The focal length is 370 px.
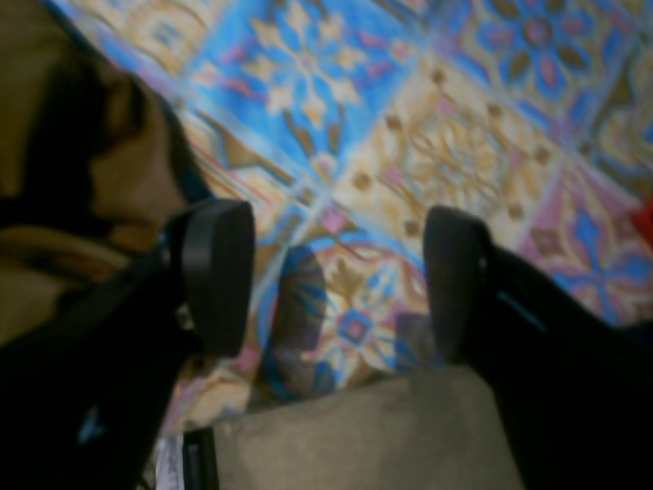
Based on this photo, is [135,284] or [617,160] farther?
[617,160]

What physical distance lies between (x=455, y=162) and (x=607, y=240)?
89 mm

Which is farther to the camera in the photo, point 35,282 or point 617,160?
point 617,160

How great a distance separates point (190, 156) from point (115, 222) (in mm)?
44

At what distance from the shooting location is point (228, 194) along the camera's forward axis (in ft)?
0.572

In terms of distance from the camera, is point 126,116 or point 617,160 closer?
point 126,116

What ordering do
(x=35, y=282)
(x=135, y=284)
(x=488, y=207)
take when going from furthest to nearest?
(x=488, y=207) > (x=35, y=282) > (x=135, y=284)

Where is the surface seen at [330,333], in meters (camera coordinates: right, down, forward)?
(0.002, 0.041, 0.173)

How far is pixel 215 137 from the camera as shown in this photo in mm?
176

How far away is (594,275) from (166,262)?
0.201 meters

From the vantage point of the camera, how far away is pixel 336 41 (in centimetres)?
18.5

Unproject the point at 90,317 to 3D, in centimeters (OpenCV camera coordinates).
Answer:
(-4.0, 1.2, 6.4)

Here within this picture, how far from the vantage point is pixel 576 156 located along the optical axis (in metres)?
0.191

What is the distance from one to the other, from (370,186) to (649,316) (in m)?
0.158

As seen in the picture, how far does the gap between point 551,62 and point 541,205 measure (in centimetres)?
7.7

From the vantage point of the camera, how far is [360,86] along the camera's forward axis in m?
0.185

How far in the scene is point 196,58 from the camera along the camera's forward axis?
17.8 centimetres

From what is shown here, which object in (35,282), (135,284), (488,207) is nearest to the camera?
(135,284)

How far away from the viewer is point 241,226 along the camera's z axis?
0.099 metres

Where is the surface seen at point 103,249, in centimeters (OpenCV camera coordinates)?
(-9.5, 0.2, 16.0)

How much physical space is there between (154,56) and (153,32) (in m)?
0.012

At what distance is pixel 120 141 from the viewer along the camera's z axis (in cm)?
16.1

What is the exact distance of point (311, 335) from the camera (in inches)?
6.78
